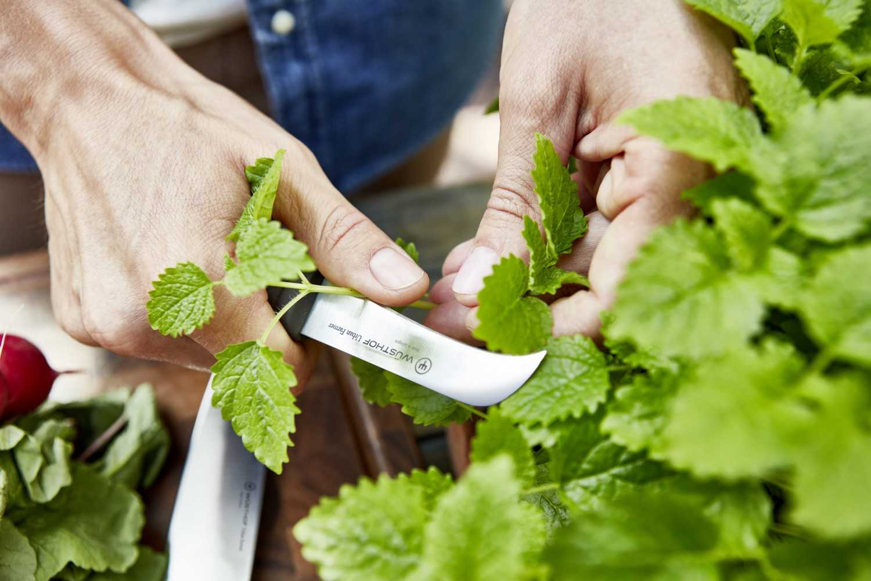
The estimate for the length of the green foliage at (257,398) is 1.5 inches.
